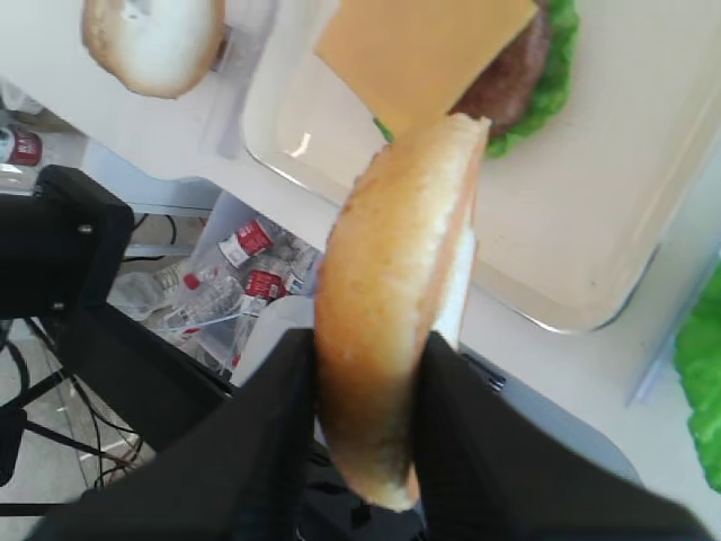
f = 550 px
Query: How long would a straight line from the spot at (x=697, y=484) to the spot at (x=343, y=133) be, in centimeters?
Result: 27.2
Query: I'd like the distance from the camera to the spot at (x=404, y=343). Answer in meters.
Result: 0.101
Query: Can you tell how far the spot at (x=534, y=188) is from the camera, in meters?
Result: 0.298
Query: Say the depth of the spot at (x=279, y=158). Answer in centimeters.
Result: 37.2
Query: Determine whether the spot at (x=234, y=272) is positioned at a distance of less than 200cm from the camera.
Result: yes
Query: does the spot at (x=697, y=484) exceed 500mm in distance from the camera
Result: no
